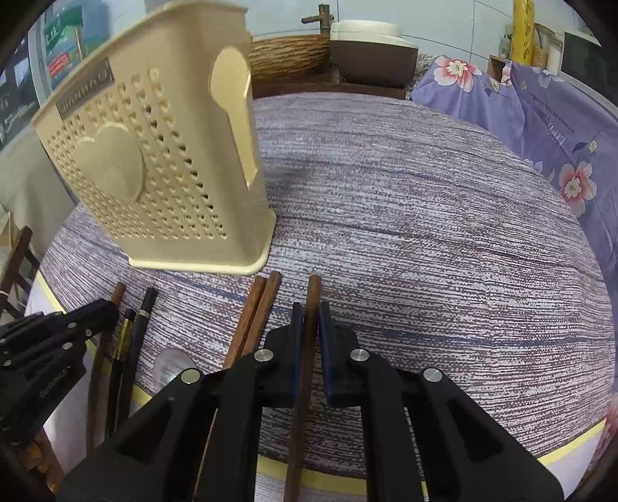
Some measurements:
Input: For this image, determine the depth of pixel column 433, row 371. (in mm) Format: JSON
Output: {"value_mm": 64}
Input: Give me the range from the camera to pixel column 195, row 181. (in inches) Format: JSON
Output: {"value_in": 3.8}
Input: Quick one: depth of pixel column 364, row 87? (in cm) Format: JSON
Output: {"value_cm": 49.2}
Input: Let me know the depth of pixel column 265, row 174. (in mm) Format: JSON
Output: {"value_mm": 227}
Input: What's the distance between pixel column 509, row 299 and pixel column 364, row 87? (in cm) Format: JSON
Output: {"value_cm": 58.2}
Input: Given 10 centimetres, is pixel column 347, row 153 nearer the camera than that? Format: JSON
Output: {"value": false}
